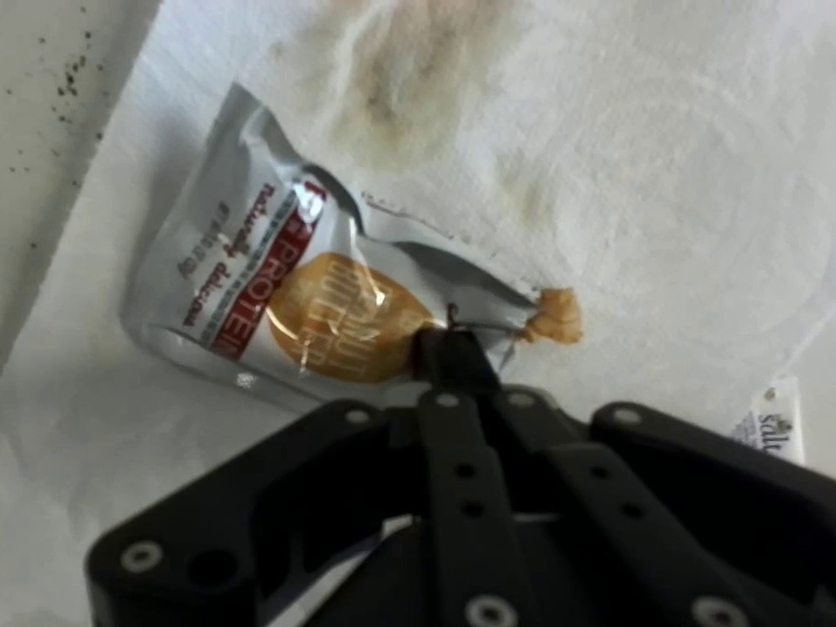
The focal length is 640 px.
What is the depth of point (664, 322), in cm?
17.0
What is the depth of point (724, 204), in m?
0.161
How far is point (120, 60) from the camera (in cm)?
15.5
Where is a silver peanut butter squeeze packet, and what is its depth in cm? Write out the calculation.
Position in the image: (290, 286)
Endpoints: (264, 396), (380, 206)
Apparent span = √((380 − 264)² + (396 − 206)²) = 223 px
Real span ≈ 5.4 cm
Distance from the camera = focal length × real span ÷ apparent span = 640 × 5.4 ÷ 223 = 15.5 cm
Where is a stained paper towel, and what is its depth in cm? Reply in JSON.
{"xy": [650, 166], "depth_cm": 15.9}
